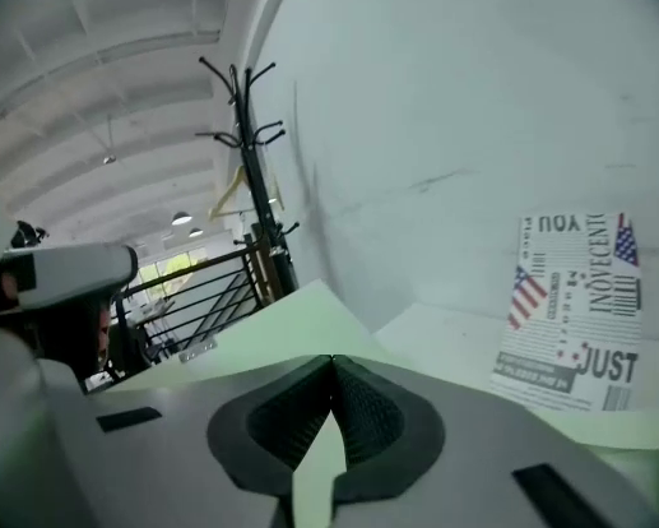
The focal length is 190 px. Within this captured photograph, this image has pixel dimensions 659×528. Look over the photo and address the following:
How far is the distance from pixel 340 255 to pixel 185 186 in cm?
592.6

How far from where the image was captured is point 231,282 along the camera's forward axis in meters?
2.21

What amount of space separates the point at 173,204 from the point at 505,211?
640.5cm

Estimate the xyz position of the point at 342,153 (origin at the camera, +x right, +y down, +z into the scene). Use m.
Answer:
(0.039, -0.338, 0.544)

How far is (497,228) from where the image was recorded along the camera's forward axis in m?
0.27

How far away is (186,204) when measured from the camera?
459.0 cm

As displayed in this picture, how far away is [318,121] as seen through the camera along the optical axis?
0.58m

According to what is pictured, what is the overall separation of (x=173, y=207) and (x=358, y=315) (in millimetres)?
6028

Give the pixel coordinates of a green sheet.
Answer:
[306, 478]

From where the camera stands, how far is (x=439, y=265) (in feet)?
1.31

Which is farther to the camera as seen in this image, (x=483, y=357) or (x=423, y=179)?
(x=423, y=179)

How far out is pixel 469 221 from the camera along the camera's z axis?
31.3 cm

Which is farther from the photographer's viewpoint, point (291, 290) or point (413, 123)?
point (291, 290)

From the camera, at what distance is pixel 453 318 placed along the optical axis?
0.37 metres

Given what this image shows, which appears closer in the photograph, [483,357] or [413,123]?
[483,357]

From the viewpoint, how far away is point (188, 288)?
1.86 metres

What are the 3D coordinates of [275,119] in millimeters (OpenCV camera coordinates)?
(-273, -735, 830)

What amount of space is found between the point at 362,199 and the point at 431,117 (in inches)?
11.04
